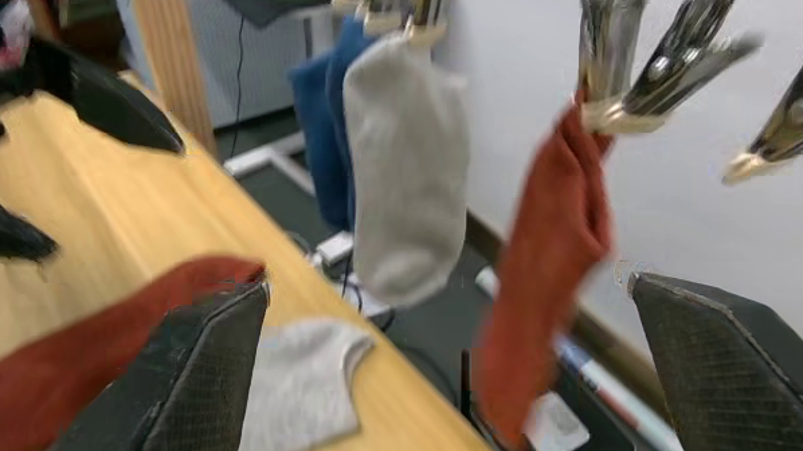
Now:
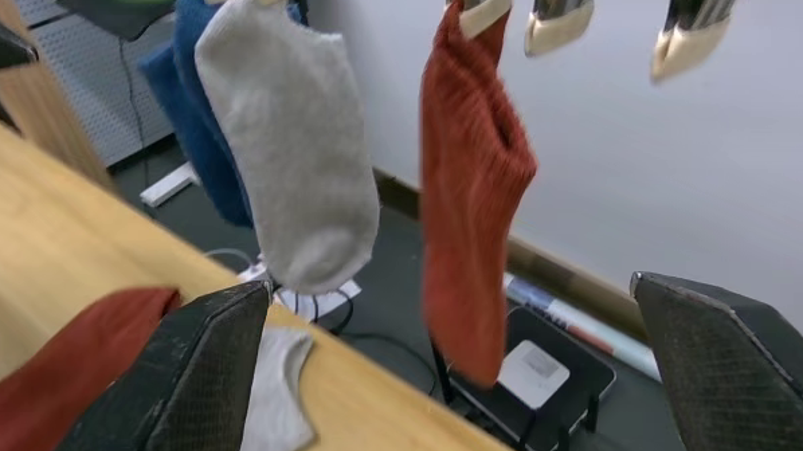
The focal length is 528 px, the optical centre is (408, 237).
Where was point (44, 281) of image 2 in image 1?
[152, 230]
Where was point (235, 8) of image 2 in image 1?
[389, 48]
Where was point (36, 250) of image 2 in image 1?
[150, 201]
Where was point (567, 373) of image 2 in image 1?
[586, 436]
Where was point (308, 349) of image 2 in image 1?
[366, 349]
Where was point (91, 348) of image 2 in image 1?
[182, 299]
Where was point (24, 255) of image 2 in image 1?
[140, 203]
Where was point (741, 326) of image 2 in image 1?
on the gripper
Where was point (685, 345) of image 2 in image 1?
on the gripper
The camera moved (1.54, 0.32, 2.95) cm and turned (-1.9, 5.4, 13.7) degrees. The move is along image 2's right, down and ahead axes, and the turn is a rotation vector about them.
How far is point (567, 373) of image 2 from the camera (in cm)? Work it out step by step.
In image 1: (586, 436)
Lens distortion: small
Corrected for the turn = (586, 436) rotated by (1.9, -5.4, -13.7) degrees = (569, 371)
Parallax in x = 569 - 567 = 2 px, too small to triangulate
Depth ≈ 94.8 cm
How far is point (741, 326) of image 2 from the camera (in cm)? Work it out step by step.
In image 1: it moves with the camera, so can't triangulate
Depth ≈ 7.2 cm
